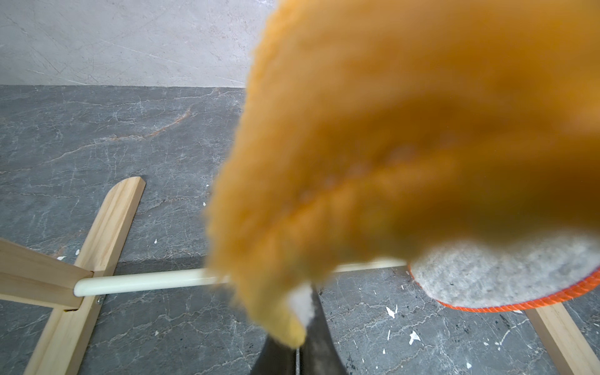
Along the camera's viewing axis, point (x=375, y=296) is 202 mm out.
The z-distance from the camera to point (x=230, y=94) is 360 mm.
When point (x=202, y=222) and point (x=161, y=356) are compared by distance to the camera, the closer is point (x=161, y=356).
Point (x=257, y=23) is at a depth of 324 mm.
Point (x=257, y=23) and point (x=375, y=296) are 378 mm apart.
